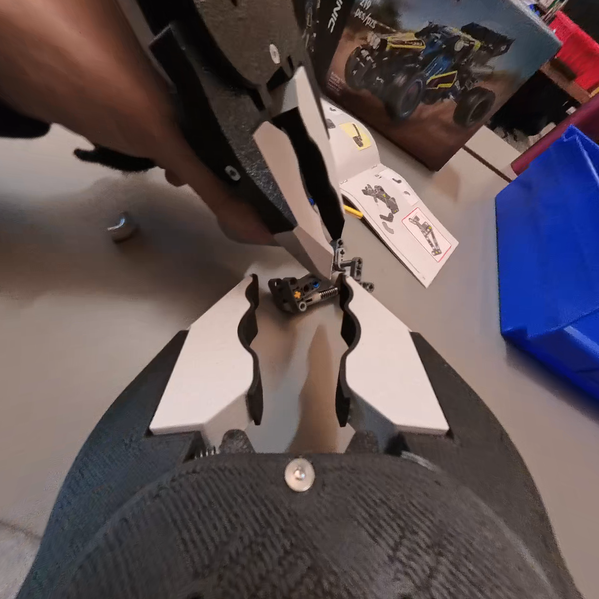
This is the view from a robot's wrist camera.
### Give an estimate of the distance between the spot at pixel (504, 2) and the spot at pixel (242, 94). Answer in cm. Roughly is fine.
My estimate is 31 centimetres.

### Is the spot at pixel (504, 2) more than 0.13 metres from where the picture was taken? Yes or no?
Yes.

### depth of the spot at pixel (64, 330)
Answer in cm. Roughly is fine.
It's 13 centimetres away.

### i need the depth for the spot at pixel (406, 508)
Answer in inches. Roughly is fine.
Roughly 2 inches.

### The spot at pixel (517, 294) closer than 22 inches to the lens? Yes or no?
Yes.

